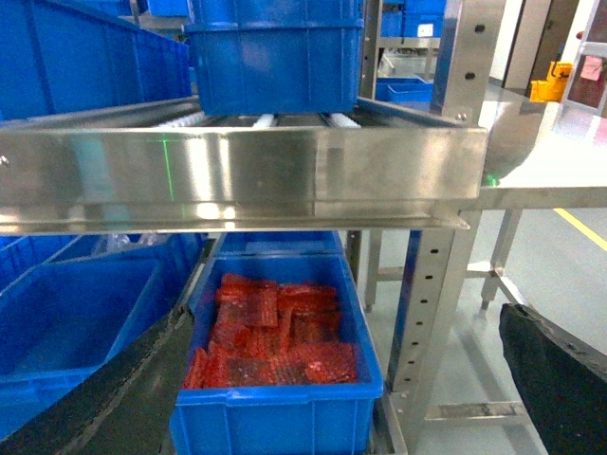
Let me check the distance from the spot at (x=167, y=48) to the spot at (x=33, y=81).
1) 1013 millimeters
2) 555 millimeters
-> 2
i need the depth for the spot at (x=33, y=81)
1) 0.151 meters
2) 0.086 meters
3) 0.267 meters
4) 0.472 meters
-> 4
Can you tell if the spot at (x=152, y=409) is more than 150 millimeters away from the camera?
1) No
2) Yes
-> 1
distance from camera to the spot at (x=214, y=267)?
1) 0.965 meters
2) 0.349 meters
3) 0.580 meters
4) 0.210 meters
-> 1
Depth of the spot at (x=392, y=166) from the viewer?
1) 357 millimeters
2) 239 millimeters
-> 1
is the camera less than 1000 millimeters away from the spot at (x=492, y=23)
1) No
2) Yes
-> 2
